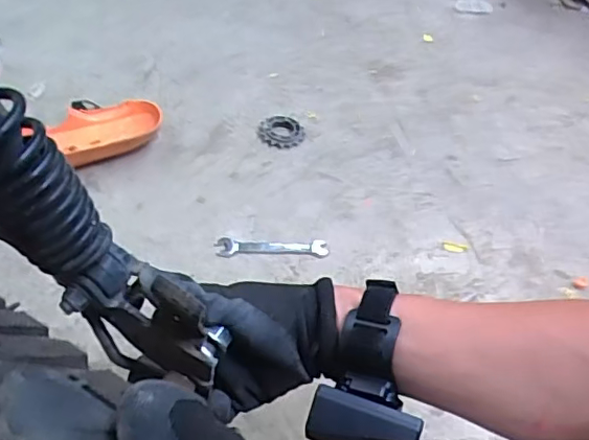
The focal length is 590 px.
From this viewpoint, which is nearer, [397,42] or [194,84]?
[194,84]

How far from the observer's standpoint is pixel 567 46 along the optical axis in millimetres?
1110

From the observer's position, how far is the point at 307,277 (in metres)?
0.691

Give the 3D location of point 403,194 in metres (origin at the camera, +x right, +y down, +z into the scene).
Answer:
(0.147, -0.034, 0.795)

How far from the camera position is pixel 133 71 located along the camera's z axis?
951 millimetres

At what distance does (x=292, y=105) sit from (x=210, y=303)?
58.9 centimetres

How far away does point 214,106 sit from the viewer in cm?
89.6

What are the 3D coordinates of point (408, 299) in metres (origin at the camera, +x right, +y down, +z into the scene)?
(0.075, 0.052, 0.387)

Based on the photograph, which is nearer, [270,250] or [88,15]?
[270,250]

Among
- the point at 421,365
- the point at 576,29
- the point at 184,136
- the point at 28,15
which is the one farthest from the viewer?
the point at 576,29

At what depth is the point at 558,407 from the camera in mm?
321

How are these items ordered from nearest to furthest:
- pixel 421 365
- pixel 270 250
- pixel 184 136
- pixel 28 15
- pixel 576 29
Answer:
pixel 421 365 → pixel 270 250 → pixel 184 136 → pixel 28 15 → pixel 576 29

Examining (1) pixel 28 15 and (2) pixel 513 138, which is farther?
(1) pixel 28 15

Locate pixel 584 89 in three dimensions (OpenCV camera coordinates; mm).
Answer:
(507, -229, 1022)

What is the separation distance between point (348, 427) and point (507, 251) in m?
0.445

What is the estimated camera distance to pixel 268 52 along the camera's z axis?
1014 mm

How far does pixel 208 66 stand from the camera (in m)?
0.981

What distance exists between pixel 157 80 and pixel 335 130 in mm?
292

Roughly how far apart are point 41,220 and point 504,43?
101.5 cm

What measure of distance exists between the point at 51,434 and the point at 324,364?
249 millimetres

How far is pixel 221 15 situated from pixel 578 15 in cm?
72.3

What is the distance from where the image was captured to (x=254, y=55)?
3.311ft

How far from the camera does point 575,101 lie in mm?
990
